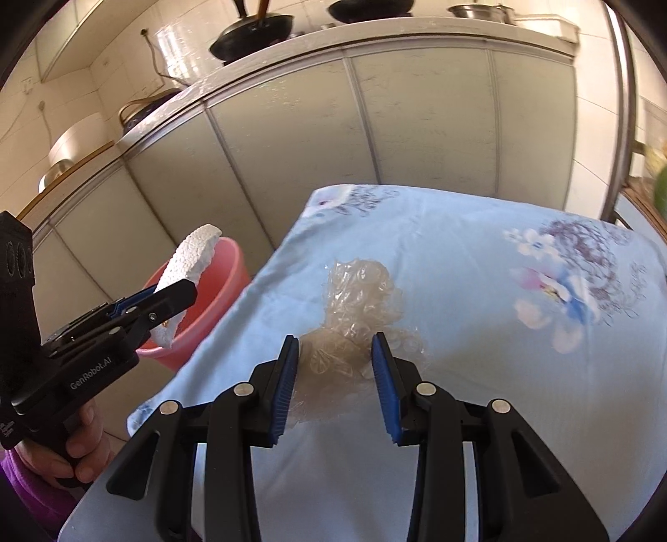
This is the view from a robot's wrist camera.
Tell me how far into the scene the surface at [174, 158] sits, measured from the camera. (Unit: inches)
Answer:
24.6
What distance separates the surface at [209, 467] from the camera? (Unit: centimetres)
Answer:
4.3
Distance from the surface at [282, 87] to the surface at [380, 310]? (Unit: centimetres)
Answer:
64.7
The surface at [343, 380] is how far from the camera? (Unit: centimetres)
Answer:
11.6
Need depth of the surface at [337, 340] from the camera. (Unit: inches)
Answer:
4.8
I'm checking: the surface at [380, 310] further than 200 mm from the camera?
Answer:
No.
